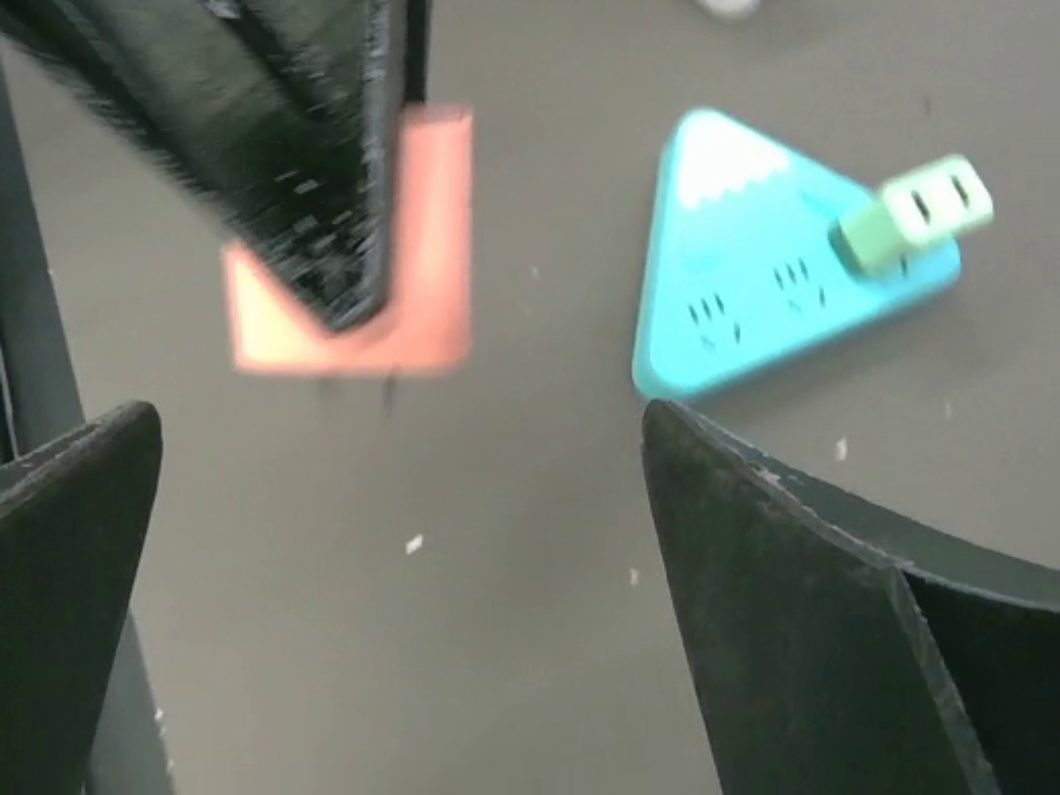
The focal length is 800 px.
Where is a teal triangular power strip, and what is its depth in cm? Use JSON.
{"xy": [751, 286], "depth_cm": 34.1}
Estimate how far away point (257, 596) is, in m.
0.328
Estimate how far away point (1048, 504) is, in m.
0.321
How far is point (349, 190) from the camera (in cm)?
11.5
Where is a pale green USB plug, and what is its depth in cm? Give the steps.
Pixel: (932, 204)
Opposite edges: (892, 178), (925, 248)
Size in pixels = sqrt((925 - 892)^2 + (248 - 178)^2) = 77 px
True size: about 3.0 cm
Distance = focal length * true size / size in pixels = 800 * 3.0 / 77 = 31.2 cm
